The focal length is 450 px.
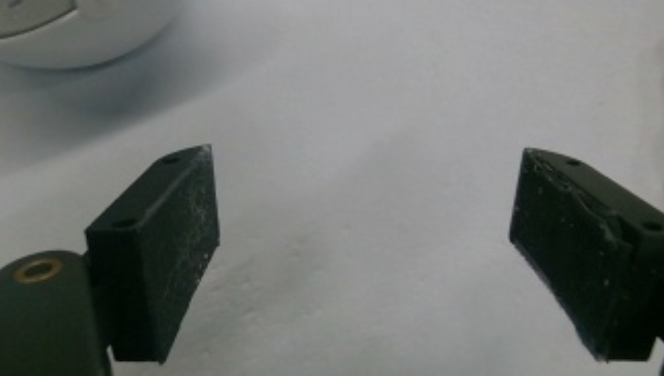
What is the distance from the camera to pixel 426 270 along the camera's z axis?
150 millimetres

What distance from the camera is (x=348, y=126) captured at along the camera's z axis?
0.168 m

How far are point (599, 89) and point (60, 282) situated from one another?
0.212 metres

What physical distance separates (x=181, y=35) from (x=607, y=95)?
182 mm

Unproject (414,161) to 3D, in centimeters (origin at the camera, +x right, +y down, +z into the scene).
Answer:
(3.1, -1.0, 16.6)

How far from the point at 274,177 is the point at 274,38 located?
62 millimetres

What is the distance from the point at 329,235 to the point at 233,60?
7.8 centimetres

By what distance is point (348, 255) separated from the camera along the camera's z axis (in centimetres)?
14.8

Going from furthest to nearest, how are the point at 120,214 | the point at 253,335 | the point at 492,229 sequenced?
the point at 492,229
the point at 253,335
the point at 120,214

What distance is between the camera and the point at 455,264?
0.152 meters

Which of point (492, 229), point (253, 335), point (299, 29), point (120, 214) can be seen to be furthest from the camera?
point (299, 29)

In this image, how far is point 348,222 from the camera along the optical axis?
6.01 inches

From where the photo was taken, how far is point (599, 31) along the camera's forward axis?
0.686 feet

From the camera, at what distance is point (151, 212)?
76mm

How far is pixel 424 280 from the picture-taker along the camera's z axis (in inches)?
5.85

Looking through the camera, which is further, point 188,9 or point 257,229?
point 188,9

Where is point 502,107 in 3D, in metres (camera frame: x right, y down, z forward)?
(0.070, -0.033, 0.183)

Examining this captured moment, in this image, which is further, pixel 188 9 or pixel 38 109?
pixel 188 9

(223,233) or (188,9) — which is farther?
(188,9)

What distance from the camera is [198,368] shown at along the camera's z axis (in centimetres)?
12.9

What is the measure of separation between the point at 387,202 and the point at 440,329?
0.046m

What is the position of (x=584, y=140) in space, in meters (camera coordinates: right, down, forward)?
(0.105, -0.020, 0.182)

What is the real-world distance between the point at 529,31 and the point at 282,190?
0.138m
